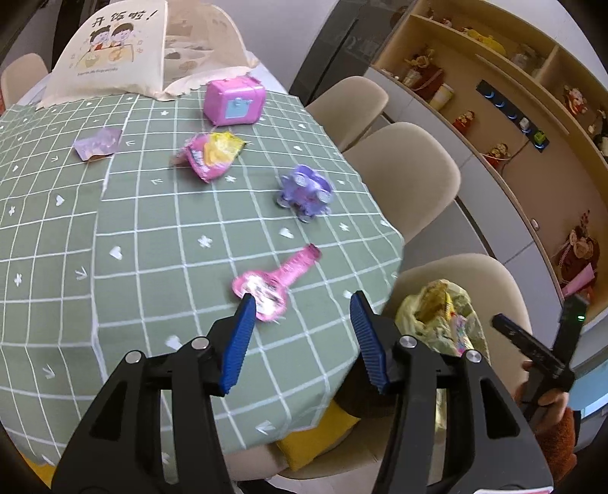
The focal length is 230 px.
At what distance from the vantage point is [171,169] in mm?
259

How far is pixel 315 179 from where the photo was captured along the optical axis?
323 millimetres

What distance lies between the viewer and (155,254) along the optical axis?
0.197 meters

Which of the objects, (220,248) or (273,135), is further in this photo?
(273,135)

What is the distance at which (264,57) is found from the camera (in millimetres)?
1493

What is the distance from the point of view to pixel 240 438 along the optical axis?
138mm

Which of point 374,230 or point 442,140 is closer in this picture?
point 374,230

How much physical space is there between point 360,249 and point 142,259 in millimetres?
276

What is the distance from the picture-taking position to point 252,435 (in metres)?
0.144

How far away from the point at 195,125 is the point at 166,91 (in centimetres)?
13.8

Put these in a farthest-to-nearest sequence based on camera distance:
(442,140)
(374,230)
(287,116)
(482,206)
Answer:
(442,140) > (482,206) > (287,116) > (374,230)

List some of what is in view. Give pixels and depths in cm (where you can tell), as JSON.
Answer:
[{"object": "green checked counter", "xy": [151, 236], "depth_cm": 20.4}, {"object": "pink key-shaped wrapper", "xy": [272, 281], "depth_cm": 22.0}, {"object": "small purple wrapper", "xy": [99, 144]}, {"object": "purple toy car", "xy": [306, 192], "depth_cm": 28.6}]

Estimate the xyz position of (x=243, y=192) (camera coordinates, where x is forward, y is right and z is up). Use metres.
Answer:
(0.291, -0.075, 0.064)

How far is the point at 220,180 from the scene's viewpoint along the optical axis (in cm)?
28.5

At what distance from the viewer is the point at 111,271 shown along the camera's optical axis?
0.164 m

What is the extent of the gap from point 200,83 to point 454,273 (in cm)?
70.5

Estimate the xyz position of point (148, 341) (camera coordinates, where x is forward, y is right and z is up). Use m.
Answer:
(0.152, -0.130, -0.084)

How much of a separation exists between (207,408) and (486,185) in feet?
3.249
